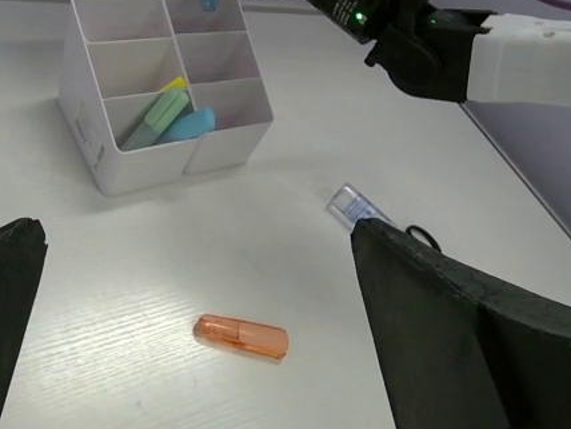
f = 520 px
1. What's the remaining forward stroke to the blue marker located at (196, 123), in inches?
10.5 inches
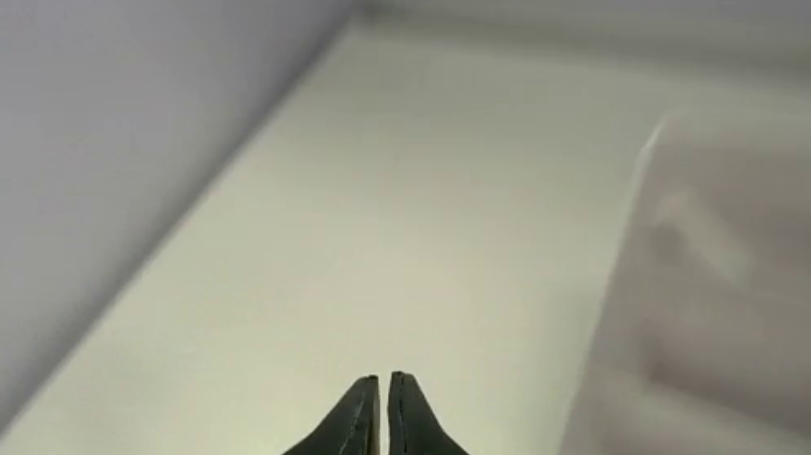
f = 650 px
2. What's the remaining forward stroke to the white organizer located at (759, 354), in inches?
2.9 inches
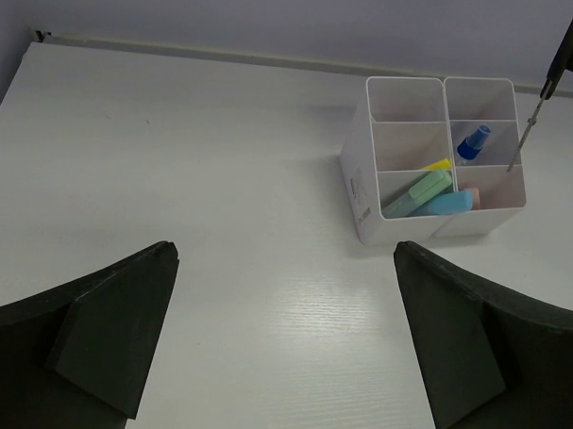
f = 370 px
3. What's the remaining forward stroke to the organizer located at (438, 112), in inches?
10.9 inches
